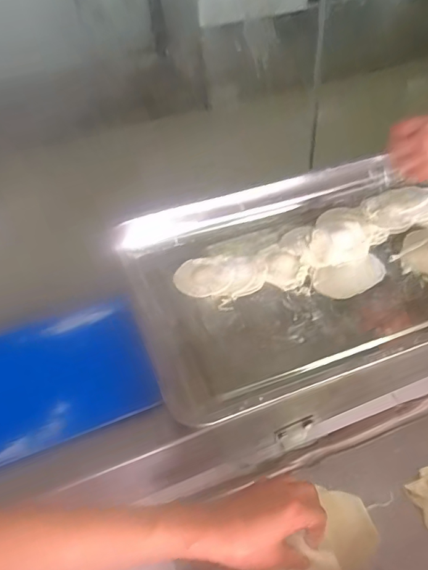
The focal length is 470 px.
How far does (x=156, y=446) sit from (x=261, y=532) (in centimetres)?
18.1

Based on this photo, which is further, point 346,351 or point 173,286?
point 173,286

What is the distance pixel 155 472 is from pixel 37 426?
0.480ft

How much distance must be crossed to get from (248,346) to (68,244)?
193.7 cm

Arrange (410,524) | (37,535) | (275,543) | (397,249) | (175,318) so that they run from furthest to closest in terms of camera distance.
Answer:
(397,249)
(175,318)
(410,524)
(275,543)
(37,535)

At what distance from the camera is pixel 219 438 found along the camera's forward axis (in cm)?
55.3

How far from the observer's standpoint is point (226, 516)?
37.3cm

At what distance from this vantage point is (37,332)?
0.643m

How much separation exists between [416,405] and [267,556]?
327mm

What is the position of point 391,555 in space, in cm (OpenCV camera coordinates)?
(19.0, 28.9, 44.6)

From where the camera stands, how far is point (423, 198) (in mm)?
762

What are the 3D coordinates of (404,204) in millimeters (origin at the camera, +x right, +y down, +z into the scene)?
(309, -128, 760)

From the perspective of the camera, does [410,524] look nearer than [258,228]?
Yes

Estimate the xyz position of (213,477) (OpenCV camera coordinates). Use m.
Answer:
(-0.001, 0.260, 0.599)

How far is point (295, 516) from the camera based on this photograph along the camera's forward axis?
1.252ft

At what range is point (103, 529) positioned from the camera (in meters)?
0.342

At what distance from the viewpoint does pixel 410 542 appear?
0.454 metres

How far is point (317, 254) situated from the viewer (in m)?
0.685

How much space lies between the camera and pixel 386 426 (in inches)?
23.32

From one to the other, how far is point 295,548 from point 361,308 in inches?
12.92

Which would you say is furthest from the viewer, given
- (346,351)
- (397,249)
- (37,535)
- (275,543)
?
(397,249)

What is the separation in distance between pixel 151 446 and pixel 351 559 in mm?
250

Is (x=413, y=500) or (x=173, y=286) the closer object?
(x=413, y=500)
